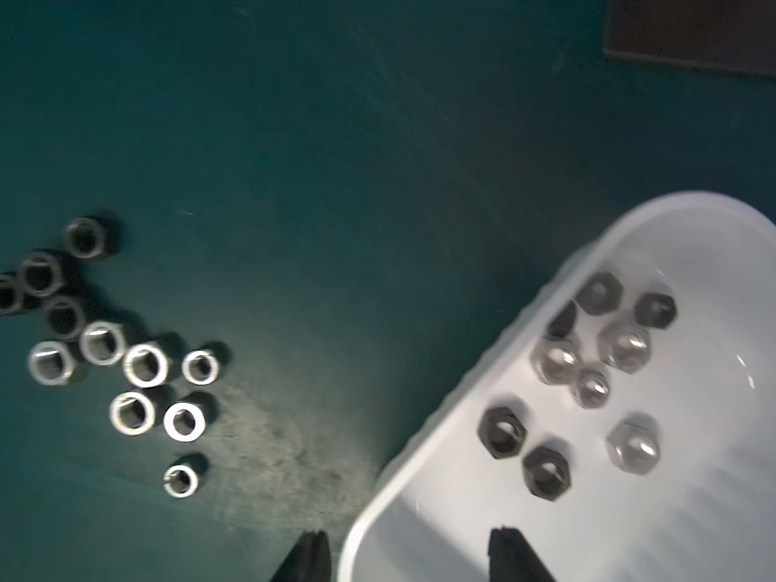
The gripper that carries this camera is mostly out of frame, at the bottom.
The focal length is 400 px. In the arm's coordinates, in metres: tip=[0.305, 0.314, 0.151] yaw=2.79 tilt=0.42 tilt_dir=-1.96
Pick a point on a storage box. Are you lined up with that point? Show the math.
Storage box: pixel (723, 581)
Where the gripper would land: (407, 463)
Error right in the image ≈ 0.162 m
Error up in the image ≈ -0.065 m
Image right, in the arm's axes = (cos(yaw), sin(yaw)) = (cos(2.79), sin(2.79)) = (-0.939, 0.344)
Image up, in the arm's axes = (-sin(yaw), cos(yaw)) = (-0.344, -0.939)
Move = error right × image right + error up × image up = 0.162 × (-0.939, 0.344) + (-0.065) × (-0.344, -0.939) = (-0.130, 0.117) m
Goal = tip + move = (0.305, 0.314) + (-0.130, 0.117) = (0.175, 0.431) m
Length of the move = √((-0.130)² + 0.117²) = 0.175 m
Lined up (within 0.02 m)? 0.175 ≥ 0.02, so no
